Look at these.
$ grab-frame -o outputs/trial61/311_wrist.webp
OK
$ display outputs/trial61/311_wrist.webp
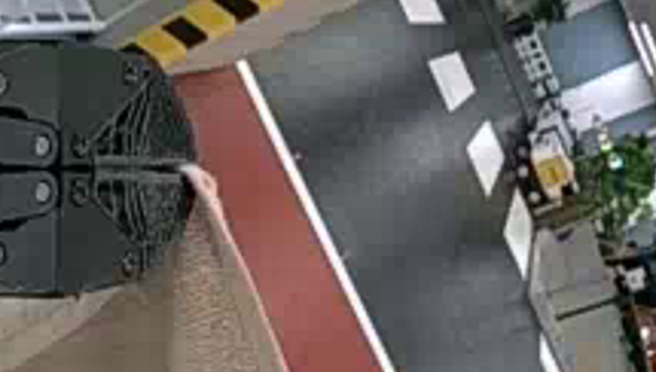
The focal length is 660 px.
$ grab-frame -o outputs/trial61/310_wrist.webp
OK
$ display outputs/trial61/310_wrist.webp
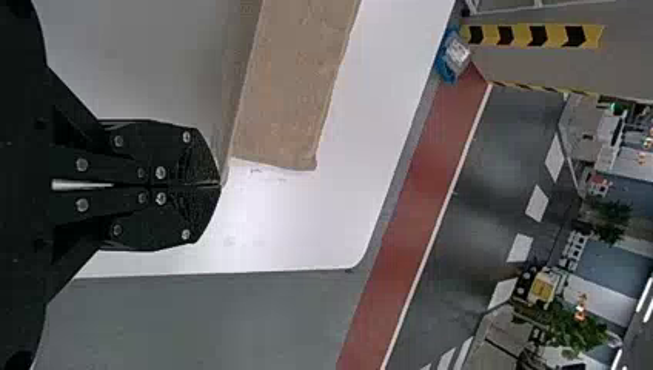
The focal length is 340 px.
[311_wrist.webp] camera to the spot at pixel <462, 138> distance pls The distance between the lens and the spot at pixel <462, 138> is 6.41 meters.
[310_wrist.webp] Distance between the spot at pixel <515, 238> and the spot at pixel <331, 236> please As the crow flies, the spot at pixel <515, 238> to the spot at pixel <331, 236> is 6.30 meters.
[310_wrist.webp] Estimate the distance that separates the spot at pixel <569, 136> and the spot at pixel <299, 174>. The distance of the spot at pixel <569, 136> from the spot at pixel <299, 174> is about 7.35 meters.
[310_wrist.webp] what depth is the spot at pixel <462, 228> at The estimated depth of the spot at pixel <462, 228> from the camera is 3.63 meters.
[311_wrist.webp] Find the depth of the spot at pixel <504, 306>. The camera sees the spot at pixel <504, 306> at a depth of 5.47 meters.
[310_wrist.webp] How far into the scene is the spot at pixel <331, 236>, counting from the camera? The depth of the spot at pixel <331, 236> is 0.57 meters.
